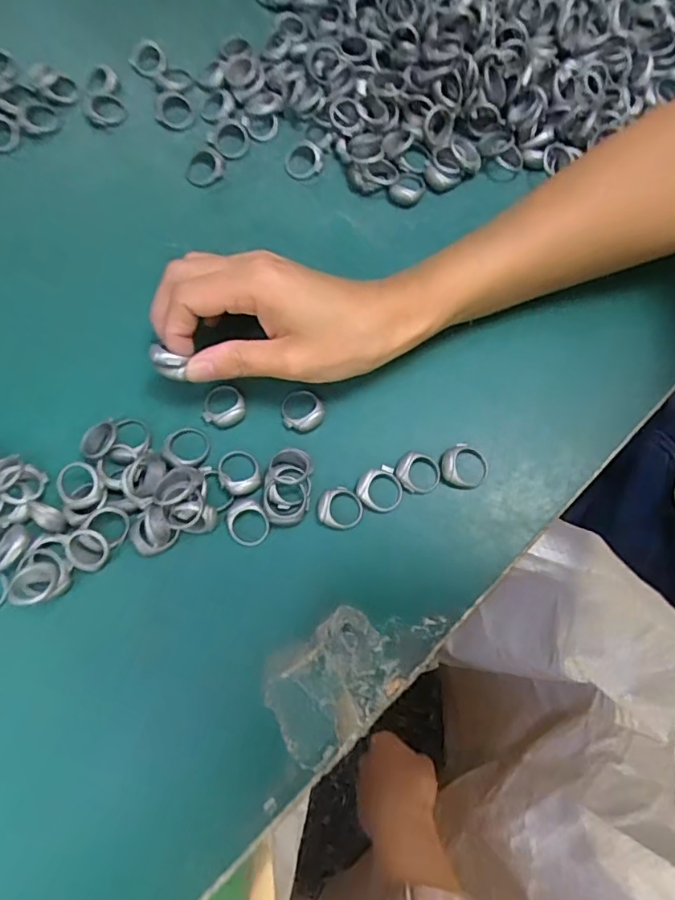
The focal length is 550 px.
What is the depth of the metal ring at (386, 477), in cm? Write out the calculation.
Endpoints: (355, 490), (402, 490)
Actual span ≈ 2.5 cm
Apparent span = 402 − 355 = 47 px
Depth = focal length × actual span ÷ apparent span = 550 × 2.5 ÷ 47 = 29.3 cm
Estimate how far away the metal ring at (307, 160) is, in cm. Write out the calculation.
Endpoints: (304, 139), (304, 181)
Actual span ≈ 2.6 cm
Apparent span = 181 − 139 = 42 px
Depth = focal length × actual span ÷ apparent span = 550 × 2.6 ÷ 42 = 34.0 cm
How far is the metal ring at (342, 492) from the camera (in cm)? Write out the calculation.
Endpoints: (317, 508), (363, 508)
Actual span ≈ 2.4 cm
Apparent span = 363 − 317 = 46 px
Depth = focal length × actual span ÷ apparent span = 550 × 2.4 ÷ 46 = 28.7 cm
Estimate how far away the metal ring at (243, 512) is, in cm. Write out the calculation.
Endpoints: (248, 498), (248, 547)
Actual span ≈ 2.5 cm
Apparent span = 547 − 498 = 49 px
Depth = focal length × actual span ÷ apparent span = 550 × 2.5 ÷ 49 = 28.1 cm
